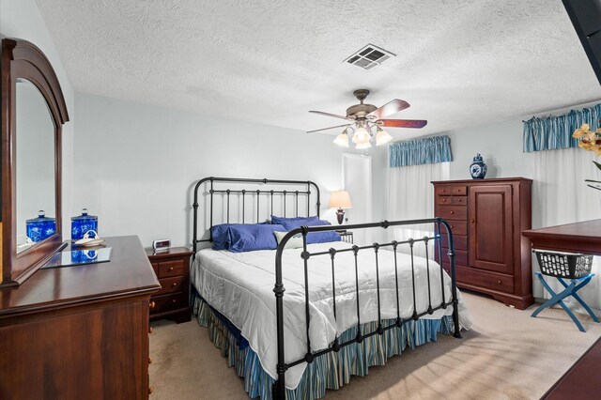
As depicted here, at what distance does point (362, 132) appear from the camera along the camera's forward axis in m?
2.72

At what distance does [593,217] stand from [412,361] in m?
2.79

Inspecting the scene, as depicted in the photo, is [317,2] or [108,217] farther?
[108,217]

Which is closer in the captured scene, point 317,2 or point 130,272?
point 130,272

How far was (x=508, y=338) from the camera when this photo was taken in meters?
2.69

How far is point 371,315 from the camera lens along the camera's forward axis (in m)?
2.17

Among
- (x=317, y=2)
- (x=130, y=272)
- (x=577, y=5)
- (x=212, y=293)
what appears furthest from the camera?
(x=212, y=293)

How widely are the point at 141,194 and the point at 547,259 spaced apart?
446cm

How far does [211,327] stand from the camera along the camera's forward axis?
8.95ft

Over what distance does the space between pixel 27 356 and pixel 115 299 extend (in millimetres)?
256

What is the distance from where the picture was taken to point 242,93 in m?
3.05

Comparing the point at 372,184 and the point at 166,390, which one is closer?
the point at 166,390

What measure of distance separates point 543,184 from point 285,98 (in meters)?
3.37

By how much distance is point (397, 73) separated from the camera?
2.55 meters

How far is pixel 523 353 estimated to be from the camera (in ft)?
7.95

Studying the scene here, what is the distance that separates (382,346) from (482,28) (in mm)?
2332

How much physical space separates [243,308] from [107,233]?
2086mm

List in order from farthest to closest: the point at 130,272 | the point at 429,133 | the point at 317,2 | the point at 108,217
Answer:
the point at 429,133 → the point at 108,217 → the point at 317,2 → the point at 130,272

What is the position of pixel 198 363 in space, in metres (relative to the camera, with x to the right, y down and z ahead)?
(-0.81, 1.30, 2.33)

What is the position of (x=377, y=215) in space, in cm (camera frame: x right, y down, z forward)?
(142, 29, 545)

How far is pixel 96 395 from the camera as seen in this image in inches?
38.5

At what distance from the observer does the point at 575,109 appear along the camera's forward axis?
11.3ft

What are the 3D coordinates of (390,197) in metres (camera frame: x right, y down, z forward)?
(1.67, -0.04, 5.48)
